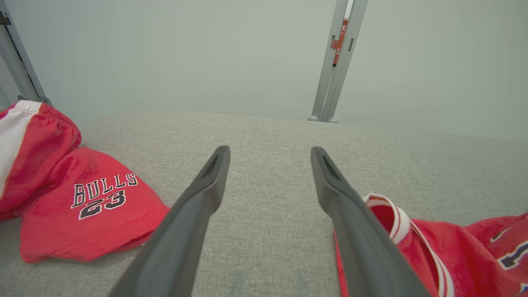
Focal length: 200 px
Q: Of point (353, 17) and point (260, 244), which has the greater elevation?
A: Point (353, 17)
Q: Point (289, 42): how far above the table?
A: 0.103 metres
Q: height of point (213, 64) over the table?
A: 0.021 metres
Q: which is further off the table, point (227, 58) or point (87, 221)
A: Point (227, 58)
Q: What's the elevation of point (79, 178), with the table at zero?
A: 0.019 metres
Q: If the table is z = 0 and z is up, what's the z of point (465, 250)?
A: 0.028 metres
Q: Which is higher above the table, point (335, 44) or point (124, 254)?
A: Point (335, 44)
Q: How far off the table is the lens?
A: 0.177 metres
